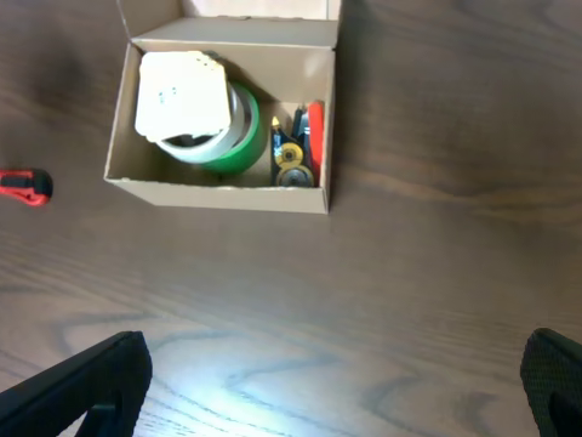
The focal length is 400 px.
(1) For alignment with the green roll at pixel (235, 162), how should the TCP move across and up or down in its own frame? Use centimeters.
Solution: Left: 10.3 centimeters, then down: 4.6 centimeters
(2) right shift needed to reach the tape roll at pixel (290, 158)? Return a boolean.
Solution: False
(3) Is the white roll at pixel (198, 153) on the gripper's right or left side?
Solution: Left
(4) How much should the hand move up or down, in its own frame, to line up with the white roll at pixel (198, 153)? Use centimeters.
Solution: Down: 2.7 centimeters
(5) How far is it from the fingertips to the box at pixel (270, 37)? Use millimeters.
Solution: 367 millimeters
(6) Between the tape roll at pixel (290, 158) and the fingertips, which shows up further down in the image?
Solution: The fingertips
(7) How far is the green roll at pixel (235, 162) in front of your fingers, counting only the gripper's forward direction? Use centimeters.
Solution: 32.1 centimeters
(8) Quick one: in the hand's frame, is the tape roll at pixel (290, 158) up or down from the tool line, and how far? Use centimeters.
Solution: Down: 4.3 centimeters
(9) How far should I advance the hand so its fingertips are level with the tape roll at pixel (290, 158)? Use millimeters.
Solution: 323 millimeters
